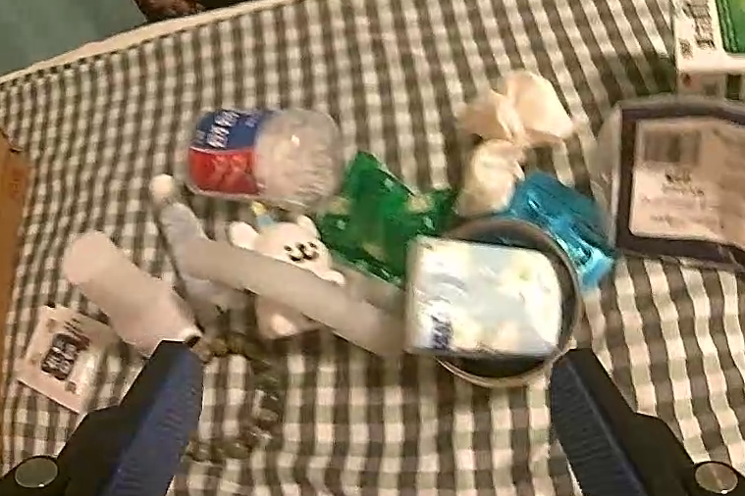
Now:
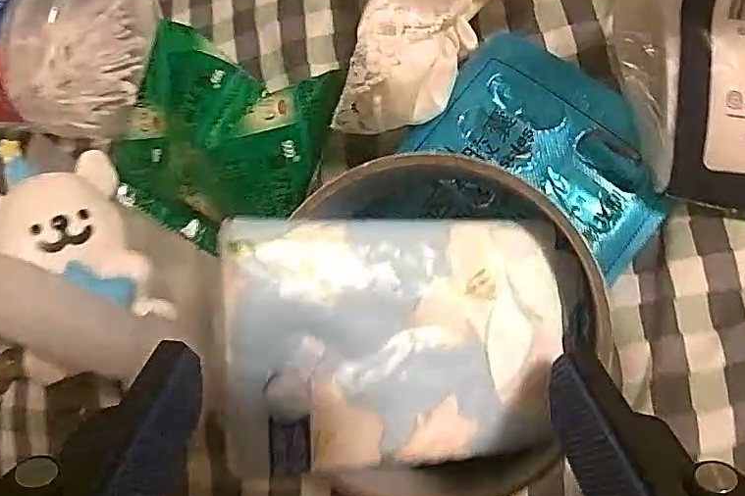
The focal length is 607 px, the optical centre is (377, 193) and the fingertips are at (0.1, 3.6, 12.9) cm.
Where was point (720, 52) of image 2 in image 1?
[638, 178]
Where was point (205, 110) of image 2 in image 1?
[383, 199]
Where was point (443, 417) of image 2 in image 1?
[508, 329]
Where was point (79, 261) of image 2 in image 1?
[311, 269]
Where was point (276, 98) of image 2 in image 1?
[420, 197]
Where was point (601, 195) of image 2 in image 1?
[582, 248]
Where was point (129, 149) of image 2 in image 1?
[321, 219]
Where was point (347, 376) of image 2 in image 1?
[468, 306]
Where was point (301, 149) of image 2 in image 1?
[434, 222]
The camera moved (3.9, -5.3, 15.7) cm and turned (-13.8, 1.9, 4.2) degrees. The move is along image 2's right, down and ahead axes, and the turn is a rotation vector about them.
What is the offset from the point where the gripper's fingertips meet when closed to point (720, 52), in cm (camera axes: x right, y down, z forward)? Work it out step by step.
In image 1: (638, 178)
Lens distortion: too large to triangulate
Estimated depth ≈ 12.0 cm
Right of the camera ≈ 7.8 cm
Down from the camera ≈ -3.2 cm
Offset = (right, down, depth) - fingertips = (7.8, -3.2, 12.0) - (0.1, 3.6, 12.9) = (7.7, -6.8, -0.9) cm
Between the fingers? no
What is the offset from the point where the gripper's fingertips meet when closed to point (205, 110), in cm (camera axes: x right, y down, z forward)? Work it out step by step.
In image 1: (383, 199)
Lens distortion: small
With the camera's turn undone = (383, 199) rotated by (13.8, -1.9, -4.2) degrees = (358, 51)
Parallax in x = 358 - 205 = 153 px
Pixels from centre = 358 - 377 = -19 px
Depth = (focal length × move right - pixels from centre × move ahead) / parallax = (607 × 3.9 - (-19) × 15.7) / 153 = (2367.3 - (-298.3)) / 153 = 2665.6 / 153 = 17.4 cm
Right of the camera ≈ -5.2 cm
Down from the camera ≈ -2.5 cm
Offset = (right, down, depth) - fingertips = (-5.2, -2.5, 17.4) - (0.1, 3.6, 12.9) = (-5.3, -6.1, 4.5) cm
Between the fingers? no
